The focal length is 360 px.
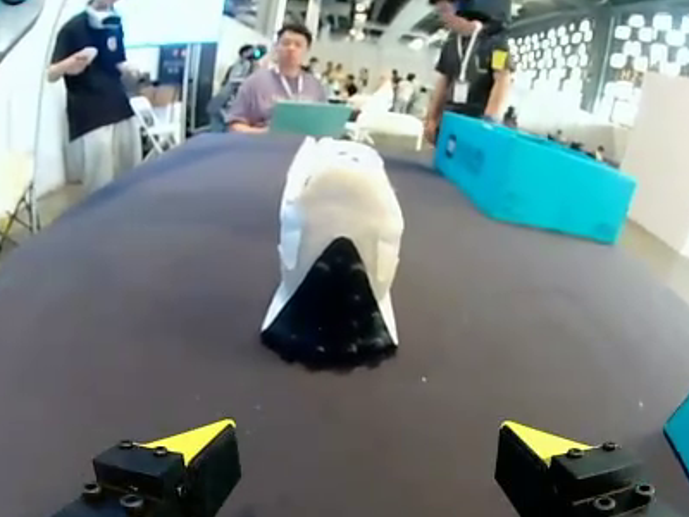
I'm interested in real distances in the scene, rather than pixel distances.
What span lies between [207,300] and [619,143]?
243.21 inches

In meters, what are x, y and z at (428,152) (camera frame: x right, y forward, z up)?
(0.244, 1.034, 0.321)

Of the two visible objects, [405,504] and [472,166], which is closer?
[405,504]

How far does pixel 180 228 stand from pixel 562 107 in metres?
6.950

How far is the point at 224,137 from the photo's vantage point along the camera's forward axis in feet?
3.044

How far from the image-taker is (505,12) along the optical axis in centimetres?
55.9

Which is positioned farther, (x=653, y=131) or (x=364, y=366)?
(x=653, y=131)

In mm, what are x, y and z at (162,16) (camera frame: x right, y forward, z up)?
(-1152, 1690, 1542)

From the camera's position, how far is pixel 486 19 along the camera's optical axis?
0.582 m

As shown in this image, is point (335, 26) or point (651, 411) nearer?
point (651, 411)

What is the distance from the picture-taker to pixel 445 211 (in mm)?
545

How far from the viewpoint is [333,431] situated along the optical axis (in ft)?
0.591

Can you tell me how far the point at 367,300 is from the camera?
21.3cm

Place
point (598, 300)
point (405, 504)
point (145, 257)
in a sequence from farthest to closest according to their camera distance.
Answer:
point (598, 300) > point (145, 257) > point (405, 504)

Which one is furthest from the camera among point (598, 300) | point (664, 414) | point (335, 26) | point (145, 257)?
point (335, 26)

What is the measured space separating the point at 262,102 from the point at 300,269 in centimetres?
181.3

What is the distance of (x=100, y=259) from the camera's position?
1.017ft

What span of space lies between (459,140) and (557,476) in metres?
0.726

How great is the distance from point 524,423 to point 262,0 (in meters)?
6.442

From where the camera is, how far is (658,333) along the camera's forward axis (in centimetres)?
30.3

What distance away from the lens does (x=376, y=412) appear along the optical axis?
0.195 m

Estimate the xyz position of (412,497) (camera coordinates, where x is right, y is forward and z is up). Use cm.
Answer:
(3.2, 14.7, -11.6)

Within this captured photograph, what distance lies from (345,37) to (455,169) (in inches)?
279.53
